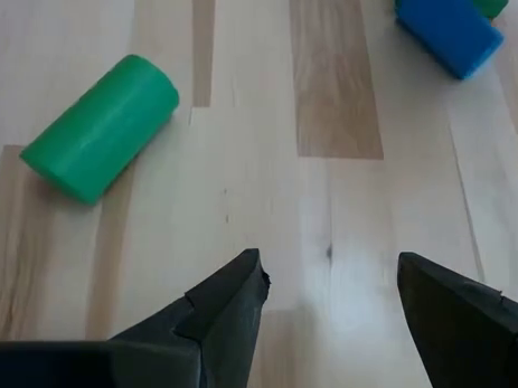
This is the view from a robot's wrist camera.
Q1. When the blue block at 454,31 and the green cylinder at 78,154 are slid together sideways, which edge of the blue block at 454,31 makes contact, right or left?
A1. left

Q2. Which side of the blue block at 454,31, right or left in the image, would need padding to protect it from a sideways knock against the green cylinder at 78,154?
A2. left

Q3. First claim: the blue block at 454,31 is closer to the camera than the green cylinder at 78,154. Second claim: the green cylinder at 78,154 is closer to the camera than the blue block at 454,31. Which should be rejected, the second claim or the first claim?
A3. the first claim

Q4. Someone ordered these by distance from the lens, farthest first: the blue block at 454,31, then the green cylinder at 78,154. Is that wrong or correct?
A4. correct

